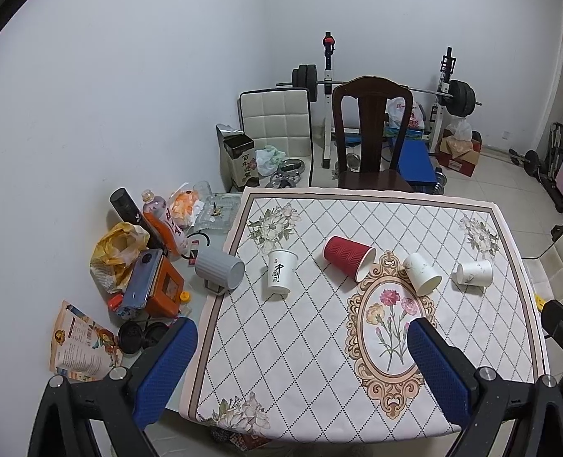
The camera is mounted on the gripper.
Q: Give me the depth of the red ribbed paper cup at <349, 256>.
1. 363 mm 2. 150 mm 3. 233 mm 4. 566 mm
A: 4. 566 mm
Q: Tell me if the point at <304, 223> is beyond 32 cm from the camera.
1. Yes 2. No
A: 1. Yes
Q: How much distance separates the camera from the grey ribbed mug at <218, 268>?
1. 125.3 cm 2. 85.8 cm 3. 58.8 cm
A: 3. 58.8 cm
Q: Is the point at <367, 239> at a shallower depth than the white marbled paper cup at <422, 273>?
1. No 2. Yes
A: 1. No
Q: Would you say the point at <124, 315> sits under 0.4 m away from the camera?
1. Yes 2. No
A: 2. No
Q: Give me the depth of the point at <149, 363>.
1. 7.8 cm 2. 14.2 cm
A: 1. 7.8 cm
